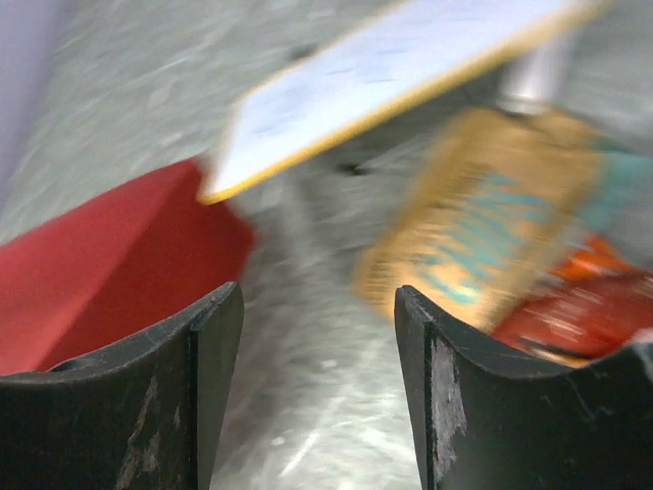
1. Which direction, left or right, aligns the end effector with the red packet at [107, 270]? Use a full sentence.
The lateral correction needed for the red packet at [107, 270] is to the left.
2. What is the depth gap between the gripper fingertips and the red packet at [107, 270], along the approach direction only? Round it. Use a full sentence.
The along-axis distance from the fingertips to the red packet at [107, 270] works out to 8 cm.
